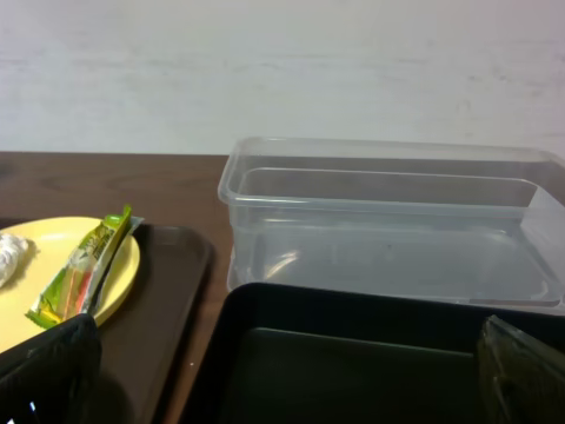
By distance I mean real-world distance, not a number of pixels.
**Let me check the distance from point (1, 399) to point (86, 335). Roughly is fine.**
0.03 meters

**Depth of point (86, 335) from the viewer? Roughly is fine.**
0.09 meters

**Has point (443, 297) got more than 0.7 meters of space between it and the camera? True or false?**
False

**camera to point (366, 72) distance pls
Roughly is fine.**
0.55 meters

